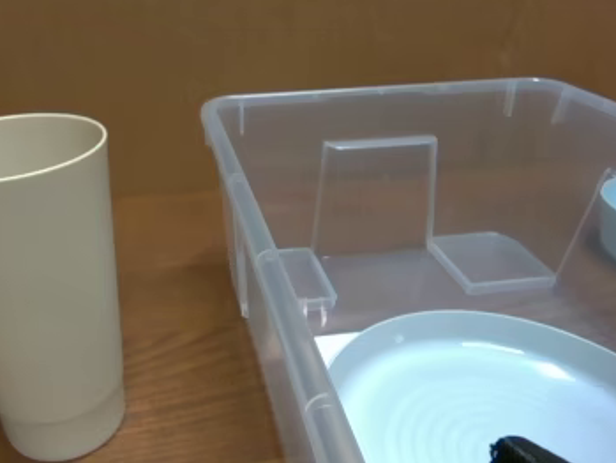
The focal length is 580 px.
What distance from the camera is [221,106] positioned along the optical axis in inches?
16.07

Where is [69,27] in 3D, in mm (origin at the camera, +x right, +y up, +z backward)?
(-221, 190, -510)

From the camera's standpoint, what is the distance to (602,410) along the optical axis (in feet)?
1.07

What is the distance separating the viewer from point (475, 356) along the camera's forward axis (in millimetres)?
354

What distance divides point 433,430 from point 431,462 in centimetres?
2.0

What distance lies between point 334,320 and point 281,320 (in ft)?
0.71

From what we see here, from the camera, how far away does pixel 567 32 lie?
65.0cm

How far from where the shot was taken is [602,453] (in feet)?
1.00

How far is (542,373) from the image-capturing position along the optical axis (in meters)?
0.35

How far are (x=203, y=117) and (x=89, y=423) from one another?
21.3cm

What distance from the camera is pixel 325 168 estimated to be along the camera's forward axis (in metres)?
0.46

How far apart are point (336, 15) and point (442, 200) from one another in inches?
8.50

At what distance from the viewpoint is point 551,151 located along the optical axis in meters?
0.49

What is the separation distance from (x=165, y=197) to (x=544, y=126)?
35.2 centimetres

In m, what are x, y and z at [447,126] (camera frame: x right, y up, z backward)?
(0.105, 0.081, -0.472)

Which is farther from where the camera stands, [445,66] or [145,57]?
[445,66]

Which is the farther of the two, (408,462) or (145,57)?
(145,57)

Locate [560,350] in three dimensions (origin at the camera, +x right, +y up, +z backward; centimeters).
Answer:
(14.3, -6.9, -35.5)

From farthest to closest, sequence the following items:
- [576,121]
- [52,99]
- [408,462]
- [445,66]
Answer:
[445,66] > [52,99] > [576,121] > [408,462]

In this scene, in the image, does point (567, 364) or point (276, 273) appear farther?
point (567, 364)

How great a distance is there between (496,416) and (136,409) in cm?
19.9

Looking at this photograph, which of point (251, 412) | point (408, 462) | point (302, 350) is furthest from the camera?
point (251, 412)

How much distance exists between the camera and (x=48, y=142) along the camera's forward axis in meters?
0.28
